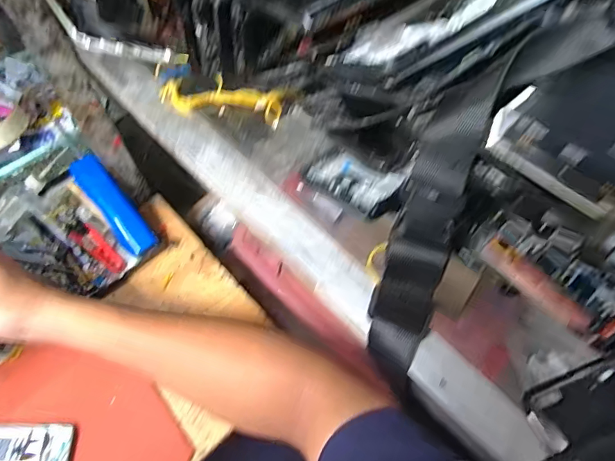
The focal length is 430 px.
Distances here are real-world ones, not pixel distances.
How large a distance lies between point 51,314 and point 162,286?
14.0 cm

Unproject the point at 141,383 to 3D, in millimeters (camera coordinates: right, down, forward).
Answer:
(-168, 153, 433)

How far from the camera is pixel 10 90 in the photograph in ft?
1.86

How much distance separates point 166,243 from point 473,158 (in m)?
0.41

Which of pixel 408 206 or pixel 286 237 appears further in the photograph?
pixel 286 237

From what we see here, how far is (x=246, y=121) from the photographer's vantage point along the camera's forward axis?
315mm

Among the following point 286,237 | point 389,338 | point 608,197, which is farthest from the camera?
point 286,237

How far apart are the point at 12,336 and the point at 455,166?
0.36 metres

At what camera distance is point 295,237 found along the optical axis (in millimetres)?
267

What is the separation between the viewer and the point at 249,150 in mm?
301

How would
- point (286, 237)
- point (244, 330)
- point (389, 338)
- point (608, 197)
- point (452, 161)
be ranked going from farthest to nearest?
point (244, 330) → point (286, 237) → point (389, 338) → point (452, 161) → point (608, 197)

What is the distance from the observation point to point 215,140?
0.30 meters

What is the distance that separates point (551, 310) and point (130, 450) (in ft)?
1.25

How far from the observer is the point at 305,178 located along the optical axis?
0.28m

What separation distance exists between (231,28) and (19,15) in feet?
0.59

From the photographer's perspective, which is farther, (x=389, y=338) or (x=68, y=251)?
(x=68, y=251)

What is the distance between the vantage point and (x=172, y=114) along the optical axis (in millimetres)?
313

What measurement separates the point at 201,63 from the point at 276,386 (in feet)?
0.90

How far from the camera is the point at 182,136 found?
0.30 meters

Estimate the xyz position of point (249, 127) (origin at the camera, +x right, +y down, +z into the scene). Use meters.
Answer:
(-0.043, -0.076, 0.312)

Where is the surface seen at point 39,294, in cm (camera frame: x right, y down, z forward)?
(-22.5, 5.4, 35.6)

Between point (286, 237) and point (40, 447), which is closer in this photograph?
point (286, 237)

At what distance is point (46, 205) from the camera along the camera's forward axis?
0.52 meters
